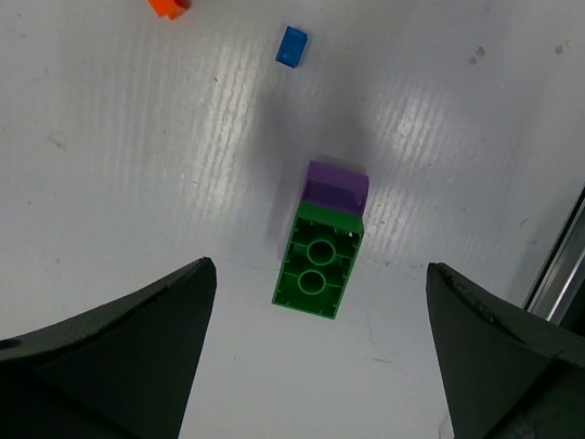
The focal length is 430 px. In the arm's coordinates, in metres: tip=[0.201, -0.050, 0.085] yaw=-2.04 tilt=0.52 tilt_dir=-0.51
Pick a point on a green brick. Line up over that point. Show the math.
Green brick: at (322, 249)
Going straight down, the gripper lands at: (322, 224)
Gap right in the picture ≈ 0.000 m
Gap up in the picture ≈ -0.013 m
Picture right, in the arm's axes = (cos(yaw), sin(yaw)) = (cos(-2.04), sin(-2.04)) = (-0.452, -0.892)
Picture up, in the arm's axes = (-sin(yaw), cos(yaw)) = (0.892, -0.452)
Move = gap right × picture right + gap up × picture up = 0.000 × (-0.452, -0.892) + (-0.013) × (0.892, -0.452) = (-0.012, 0.006) m
Target = tip + move = (0.201, -0.050) + (-0.012, 0.006) = (0.189, -0.044) m
Distance to move = √((-0.012)² + 0.006²) = 0.013 m
Already lined up (within 0.02 m)? 0.013 < 0.02, so yes
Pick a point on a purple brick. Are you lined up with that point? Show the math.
Purple brick: at (334, 188)
Going straight down, the gripper lands at: (322, 224)
Gap right in the picture ≈ 0.006 m
Gap up in the picture ≈ 0.011 m
Picture right, in the arm's axes = (cos(yaw), sin(yaw)) = (cos(-2.04), sin(-2.04)) = (-0.452, -0.892)
Picture up, in the arm's axes = (-sin(yaw), cos(yaw)) = (0.892, -0.452)
Move = gap right × picture right + gap up × picture up = 0.006 × (-0.452, -0.892) + 0.011 × (0.892, -0.452) = (0.007, -0.010) m
Target = tip + move = (0.201, -0.050) + (0.007, -0.010) = (0.208, -0.060) m
Distance to move = √(0.007² + (-0.010)²) = 0.012 m
Lined up (within 0.02 m)? 0.012 < 0.02, so yes
